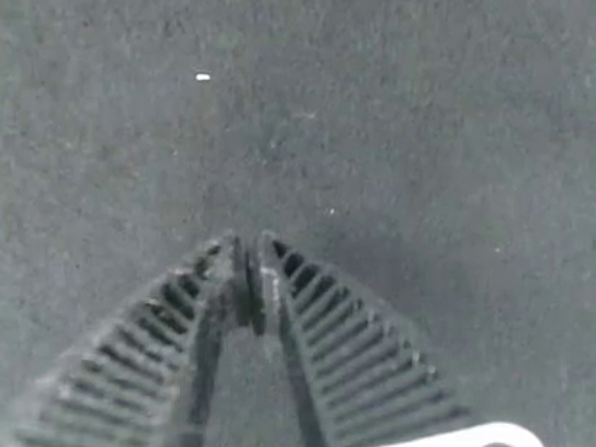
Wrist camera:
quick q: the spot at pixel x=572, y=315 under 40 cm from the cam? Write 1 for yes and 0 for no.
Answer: 1
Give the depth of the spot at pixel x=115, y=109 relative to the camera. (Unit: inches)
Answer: About 5.4 in
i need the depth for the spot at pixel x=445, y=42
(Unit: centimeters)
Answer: About 14.9 cm
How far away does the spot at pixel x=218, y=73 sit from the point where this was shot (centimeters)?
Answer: About 14.0 cm
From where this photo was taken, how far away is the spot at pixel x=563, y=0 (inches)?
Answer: About 6.0 in
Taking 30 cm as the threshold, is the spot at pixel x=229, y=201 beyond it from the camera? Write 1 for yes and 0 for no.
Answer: 0
